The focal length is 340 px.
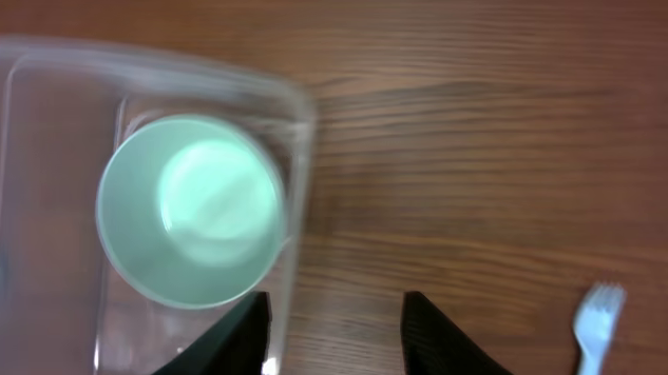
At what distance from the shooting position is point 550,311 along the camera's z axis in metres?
0.264

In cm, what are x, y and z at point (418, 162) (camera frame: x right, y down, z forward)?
(6.4, -1.9, 26.1)

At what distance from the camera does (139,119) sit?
27.2 cm

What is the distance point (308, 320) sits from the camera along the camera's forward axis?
278 millimetres

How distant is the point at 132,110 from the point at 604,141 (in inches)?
14.23

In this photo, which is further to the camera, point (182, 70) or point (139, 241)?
point (182, 70)

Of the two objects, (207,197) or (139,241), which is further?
(207,197)

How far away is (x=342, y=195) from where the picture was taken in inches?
10.51

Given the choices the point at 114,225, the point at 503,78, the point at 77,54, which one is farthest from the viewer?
the point at 77,54

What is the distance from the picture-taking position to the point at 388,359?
0.907 feet

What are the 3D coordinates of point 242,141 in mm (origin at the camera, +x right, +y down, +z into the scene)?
(-67, -33, 247)

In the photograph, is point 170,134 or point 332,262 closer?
point 170,134

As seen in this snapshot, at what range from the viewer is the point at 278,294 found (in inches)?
10.95

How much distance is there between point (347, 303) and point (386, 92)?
169 millimetres

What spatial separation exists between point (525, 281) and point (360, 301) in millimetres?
127

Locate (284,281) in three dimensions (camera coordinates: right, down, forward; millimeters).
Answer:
(-40, 76, 277)

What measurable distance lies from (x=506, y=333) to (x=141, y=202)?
0.954ft

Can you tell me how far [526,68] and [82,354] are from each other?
0.433m

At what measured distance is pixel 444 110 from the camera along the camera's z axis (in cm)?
25.6

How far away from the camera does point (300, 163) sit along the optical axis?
0.875 ft

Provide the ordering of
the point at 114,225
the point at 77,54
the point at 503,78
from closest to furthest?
the point at 114,225 → the point at 503,78 → the point at 77,54

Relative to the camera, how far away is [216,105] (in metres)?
0.267

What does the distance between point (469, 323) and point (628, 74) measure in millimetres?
216
